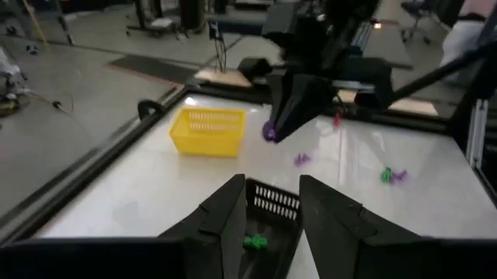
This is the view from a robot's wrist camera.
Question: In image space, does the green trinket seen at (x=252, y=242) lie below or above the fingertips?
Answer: below

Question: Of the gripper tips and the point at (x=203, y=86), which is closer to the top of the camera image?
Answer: the point at (x=203, y=86)

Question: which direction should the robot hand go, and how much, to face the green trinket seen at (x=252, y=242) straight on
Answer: 0.3 inches left; 8.2 inches down

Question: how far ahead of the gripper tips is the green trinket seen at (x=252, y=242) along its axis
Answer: 7.8 inches

